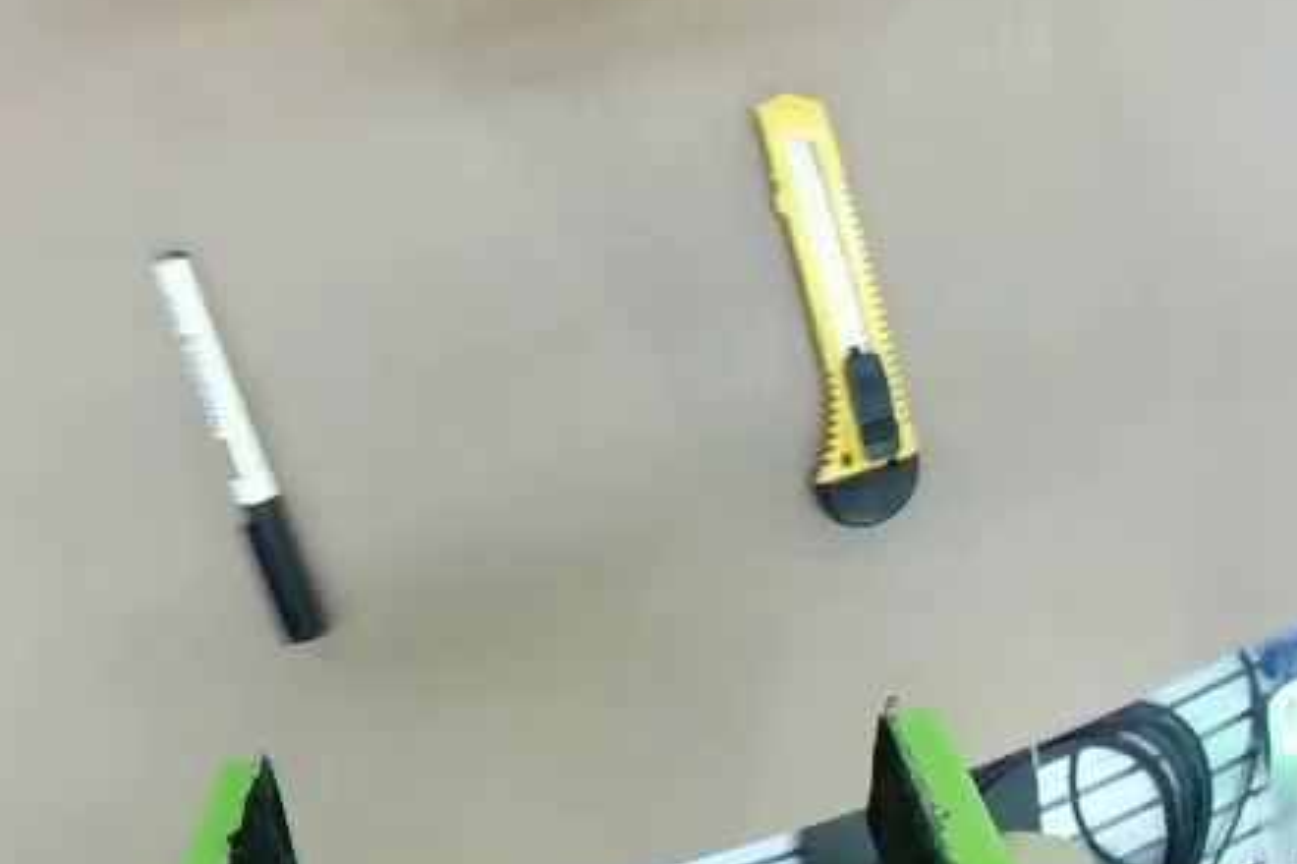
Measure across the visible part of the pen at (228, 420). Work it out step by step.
True size ≈ 13.6 cm
Opposite edges: (169, 256), (308, 638)
Size in pixels = √((308 - 169)² + (638 - 256)²) = 407 px
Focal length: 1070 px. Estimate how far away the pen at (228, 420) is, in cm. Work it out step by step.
Distance from the camera = focal length · true size / size in pixels = 1070 · 13.6 / 407 = 35.8 cm
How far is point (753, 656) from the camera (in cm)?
35.8
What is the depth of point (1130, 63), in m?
0.338
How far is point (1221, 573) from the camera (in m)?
0.357
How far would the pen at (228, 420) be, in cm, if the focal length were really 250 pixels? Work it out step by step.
Distance from the camera = focal length · true size / size in pixels = 250 · 13.6 / 407 = 8.4 cm
